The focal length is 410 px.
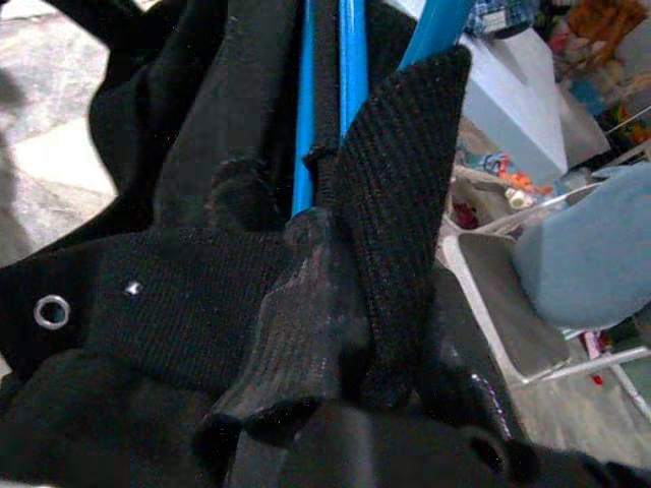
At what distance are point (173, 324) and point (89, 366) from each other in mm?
20

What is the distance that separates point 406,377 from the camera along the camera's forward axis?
0.058 metres

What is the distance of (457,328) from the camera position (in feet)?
0.201

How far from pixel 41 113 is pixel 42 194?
0.729 feet

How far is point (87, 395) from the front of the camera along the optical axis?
0.266 feet

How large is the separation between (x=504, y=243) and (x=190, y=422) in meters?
1.087

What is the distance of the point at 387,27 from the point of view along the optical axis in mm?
121

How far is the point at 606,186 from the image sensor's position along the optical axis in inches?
38.30

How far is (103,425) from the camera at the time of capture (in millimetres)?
79

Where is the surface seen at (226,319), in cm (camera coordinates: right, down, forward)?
(-2.1, 1.7, 8.7)

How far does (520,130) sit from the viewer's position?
0.565m

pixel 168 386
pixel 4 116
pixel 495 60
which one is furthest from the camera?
pixel 4 116

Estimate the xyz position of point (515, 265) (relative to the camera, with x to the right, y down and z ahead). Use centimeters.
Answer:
(50.1, 7.1, 106.0)

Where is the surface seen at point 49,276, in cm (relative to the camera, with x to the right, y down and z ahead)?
(-7.0, 1.0, 10.4)

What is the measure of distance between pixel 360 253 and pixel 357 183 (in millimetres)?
11

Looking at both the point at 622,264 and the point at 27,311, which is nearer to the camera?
the point at 27,311

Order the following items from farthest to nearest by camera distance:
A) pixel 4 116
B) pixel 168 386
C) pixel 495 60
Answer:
pixel 4 116 > pixel 495 60 > pixel 168 386

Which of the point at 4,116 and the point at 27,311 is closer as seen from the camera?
the point at 27,311

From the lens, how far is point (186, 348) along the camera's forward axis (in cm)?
8.6

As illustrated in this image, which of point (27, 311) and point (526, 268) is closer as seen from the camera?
point (27, 311)

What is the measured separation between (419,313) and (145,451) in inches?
2.25

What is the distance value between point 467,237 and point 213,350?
92.7 centimetres

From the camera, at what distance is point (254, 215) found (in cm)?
10.1
